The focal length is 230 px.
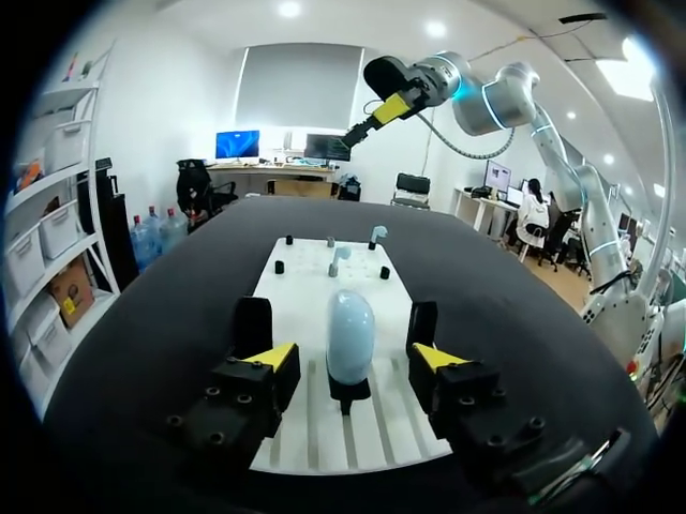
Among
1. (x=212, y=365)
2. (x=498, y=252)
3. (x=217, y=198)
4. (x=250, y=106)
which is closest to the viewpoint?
(x=212, y=365)

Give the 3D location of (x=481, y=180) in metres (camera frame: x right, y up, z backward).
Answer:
(1.819, 1.153, -2.695)

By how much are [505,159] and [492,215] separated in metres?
0.931

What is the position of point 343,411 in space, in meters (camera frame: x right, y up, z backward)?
(-0.006, -0.088, -0.111)

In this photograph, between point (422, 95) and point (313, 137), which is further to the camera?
point (313, 137)

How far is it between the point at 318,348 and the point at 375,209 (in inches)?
19.99

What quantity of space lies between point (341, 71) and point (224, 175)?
2028mm

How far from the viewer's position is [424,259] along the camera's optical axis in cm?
34.1

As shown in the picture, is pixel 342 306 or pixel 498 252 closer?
pixel 342 306

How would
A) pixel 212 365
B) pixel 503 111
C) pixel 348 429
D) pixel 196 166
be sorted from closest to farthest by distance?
pixel 348 429, pixel 212 365, pixel 503 111, pixel 196 166

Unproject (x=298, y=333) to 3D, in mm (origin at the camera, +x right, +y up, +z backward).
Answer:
(-43, -56, -167)

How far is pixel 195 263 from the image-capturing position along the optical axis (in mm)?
245

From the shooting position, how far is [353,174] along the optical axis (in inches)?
105.23

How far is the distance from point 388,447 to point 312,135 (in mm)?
2771

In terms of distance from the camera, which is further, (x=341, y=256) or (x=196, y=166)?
(x=196, y=166)

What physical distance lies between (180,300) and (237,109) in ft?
10.597

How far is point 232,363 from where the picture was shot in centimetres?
7.3

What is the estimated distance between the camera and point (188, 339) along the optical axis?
0.142m

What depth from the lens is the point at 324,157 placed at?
2426mm

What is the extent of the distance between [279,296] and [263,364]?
0.437 ft

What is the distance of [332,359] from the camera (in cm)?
10.6

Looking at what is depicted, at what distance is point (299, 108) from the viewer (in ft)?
7.660

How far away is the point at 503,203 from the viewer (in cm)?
224.7
